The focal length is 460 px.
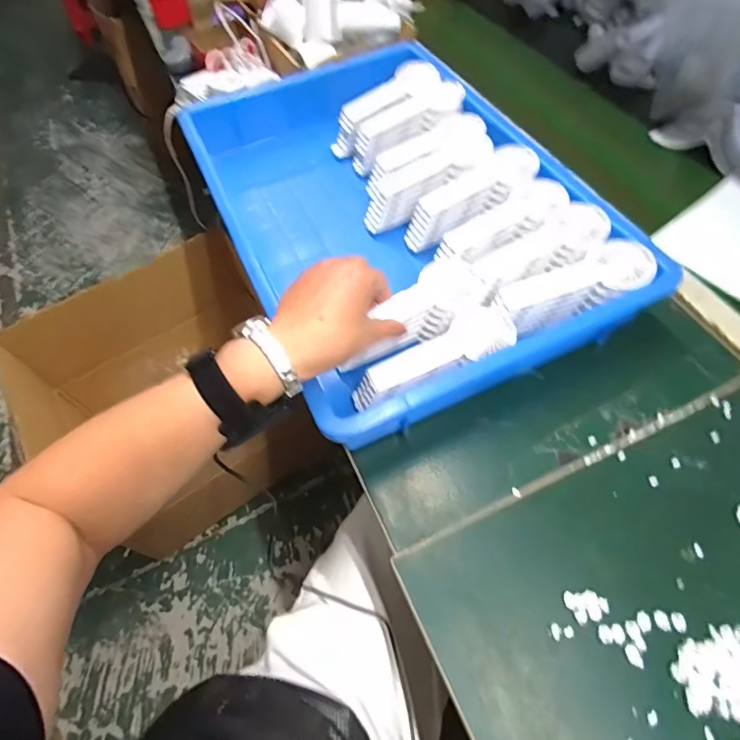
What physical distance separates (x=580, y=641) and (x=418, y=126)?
1.944 feet

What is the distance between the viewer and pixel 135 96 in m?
1.83

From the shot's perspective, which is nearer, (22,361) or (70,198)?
(22,361)

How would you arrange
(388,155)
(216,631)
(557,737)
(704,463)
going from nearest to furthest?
(557,737), (704,463), (388,155), (216,631)

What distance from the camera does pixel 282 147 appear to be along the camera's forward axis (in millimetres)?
680

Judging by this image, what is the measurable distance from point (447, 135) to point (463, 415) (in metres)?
0.37

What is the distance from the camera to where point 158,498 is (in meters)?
0.33

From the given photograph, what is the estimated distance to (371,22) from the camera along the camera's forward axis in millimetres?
708

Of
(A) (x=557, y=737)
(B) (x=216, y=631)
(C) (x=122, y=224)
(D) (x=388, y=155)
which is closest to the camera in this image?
(A) (x=557, y=737)

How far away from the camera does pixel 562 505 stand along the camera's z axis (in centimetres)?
40.3

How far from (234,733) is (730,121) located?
0.93 metres

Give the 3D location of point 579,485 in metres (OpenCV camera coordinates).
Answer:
(0.187, 0.103, 0.414)

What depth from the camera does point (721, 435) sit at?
1.414 ft

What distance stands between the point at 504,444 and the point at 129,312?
3.468 feet

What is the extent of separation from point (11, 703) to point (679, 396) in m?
0.53

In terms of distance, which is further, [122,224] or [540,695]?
[122,224]

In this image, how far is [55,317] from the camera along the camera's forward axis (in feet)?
3.50

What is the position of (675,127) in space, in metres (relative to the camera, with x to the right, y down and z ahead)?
(0.441, -0.350, 0.671)

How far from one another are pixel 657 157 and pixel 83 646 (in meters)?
1.44

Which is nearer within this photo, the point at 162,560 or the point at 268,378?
the point at 268,378

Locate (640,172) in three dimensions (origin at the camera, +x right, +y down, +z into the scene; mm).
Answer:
(409, -299, 702)

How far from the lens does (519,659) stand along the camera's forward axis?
0.35m

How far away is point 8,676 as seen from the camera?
0.642 feet
